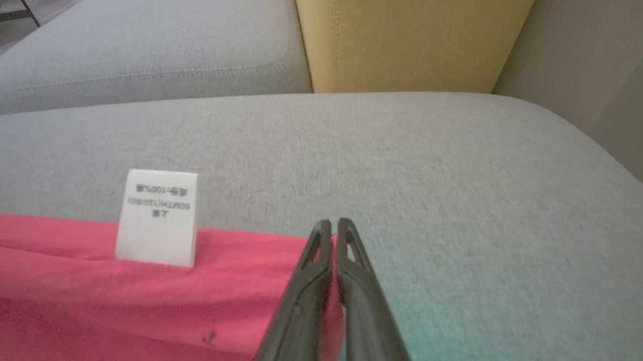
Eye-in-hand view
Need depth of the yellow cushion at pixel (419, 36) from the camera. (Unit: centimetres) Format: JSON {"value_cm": 38.5}
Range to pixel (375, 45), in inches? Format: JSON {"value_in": 15.5}
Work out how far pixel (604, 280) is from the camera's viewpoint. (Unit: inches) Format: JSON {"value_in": 5.8}
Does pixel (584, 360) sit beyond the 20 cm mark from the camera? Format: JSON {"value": false}
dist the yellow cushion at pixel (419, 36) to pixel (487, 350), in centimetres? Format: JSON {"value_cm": 38.9}
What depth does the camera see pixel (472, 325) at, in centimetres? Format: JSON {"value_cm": 12.9}
